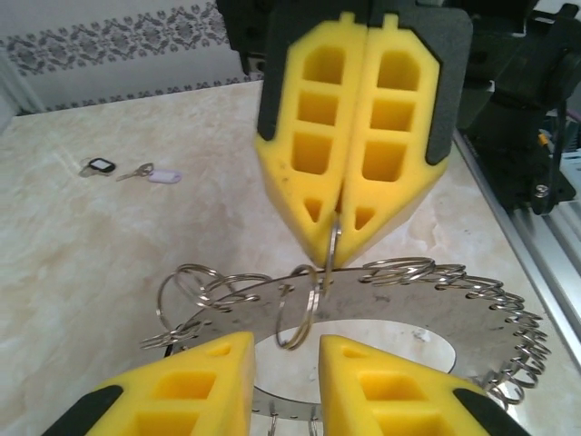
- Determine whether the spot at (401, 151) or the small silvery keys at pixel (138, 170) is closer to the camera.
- The spot at (401, 151).
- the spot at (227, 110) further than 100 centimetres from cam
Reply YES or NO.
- NO.
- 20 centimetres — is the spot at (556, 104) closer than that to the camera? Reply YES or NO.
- NO.
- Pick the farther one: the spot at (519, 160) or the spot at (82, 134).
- The spot at (82, 134).
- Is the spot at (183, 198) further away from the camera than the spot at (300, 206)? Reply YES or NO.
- YES.
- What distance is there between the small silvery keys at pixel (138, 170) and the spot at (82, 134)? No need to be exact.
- 17 centimetres.
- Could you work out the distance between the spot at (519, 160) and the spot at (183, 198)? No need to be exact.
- 39 centimetres.
